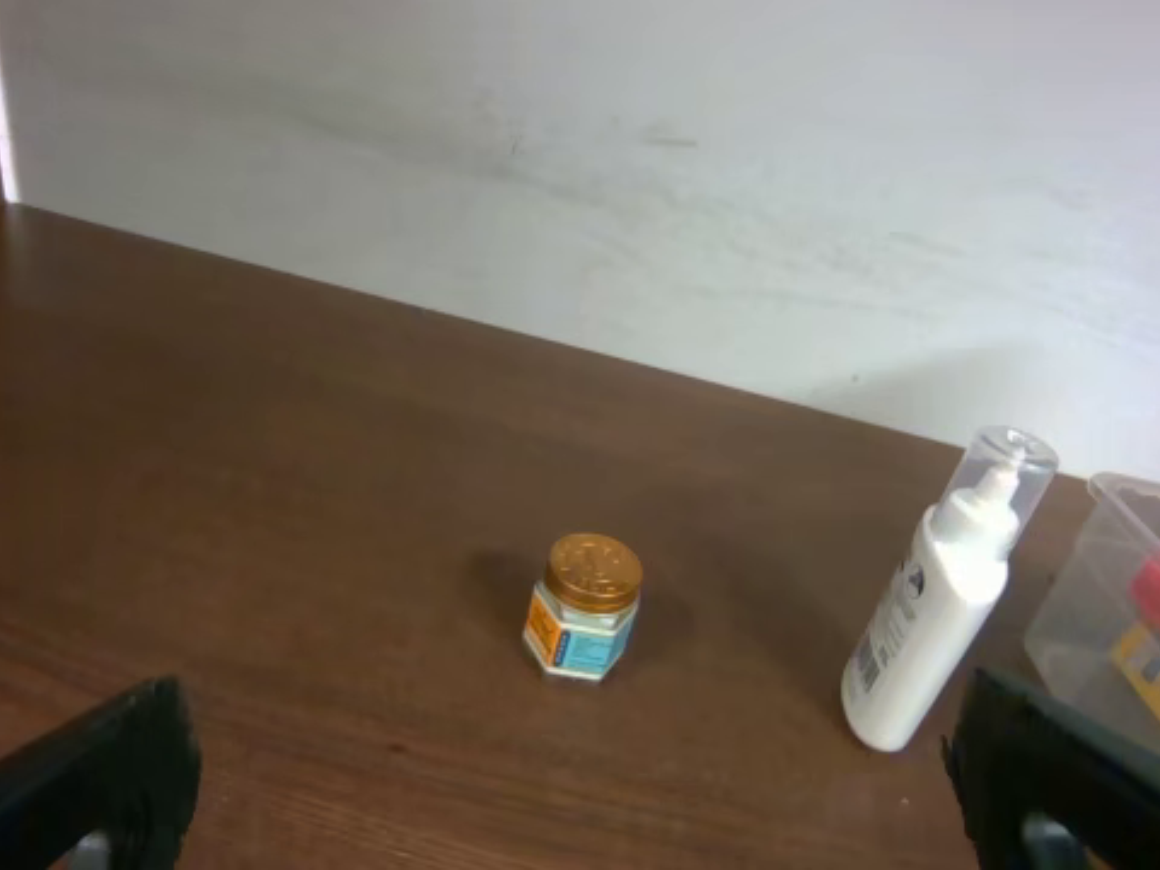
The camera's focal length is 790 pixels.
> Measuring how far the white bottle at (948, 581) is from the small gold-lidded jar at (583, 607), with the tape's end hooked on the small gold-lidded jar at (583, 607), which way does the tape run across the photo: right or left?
Right.
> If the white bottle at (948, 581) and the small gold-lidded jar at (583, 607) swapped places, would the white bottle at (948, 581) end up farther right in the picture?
No.
